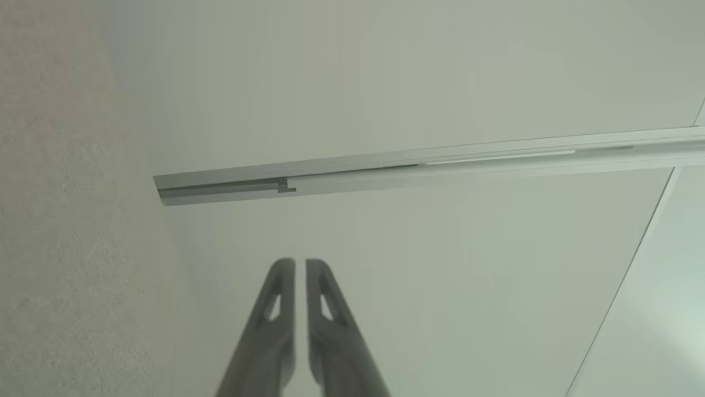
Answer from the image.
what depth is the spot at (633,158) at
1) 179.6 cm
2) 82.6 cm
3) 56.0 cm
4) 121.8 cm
3
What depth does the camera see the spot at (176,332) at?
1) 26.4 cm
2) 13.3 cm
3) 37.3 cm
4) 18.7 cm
3
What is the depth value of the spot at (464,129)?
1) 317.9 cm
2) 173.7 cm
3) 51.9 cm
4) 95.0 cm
3
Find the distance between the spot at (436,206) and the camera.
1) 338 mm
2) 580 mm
2
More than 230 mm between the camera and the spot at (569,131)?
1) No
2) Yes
2
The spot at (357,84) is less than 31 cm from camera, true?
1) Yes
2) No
2
